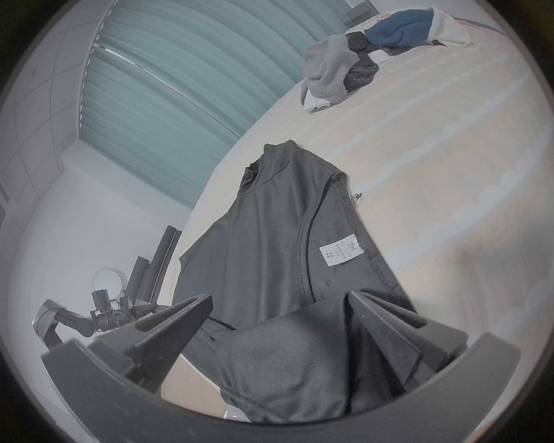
Prompt: In this picture, how far from the camera is the spot at (166,158) (centimetres)? A rough figure will do. Don't use digits.
Response: one hundred sixty-two centimetres

Prompt: Distance of the spot at (147,283) from the lens (centimetres)? A rough figure will do. Don't use digits.
Response: one hundred forty-nine centimetres

Prompt: the camera and the spot at (391,214) more than 6 centimetres apart? True or false?
Response: true

Prompt: Is the spot at (293,108) less than 70 centimetres from the camera? True or false?
Response: true

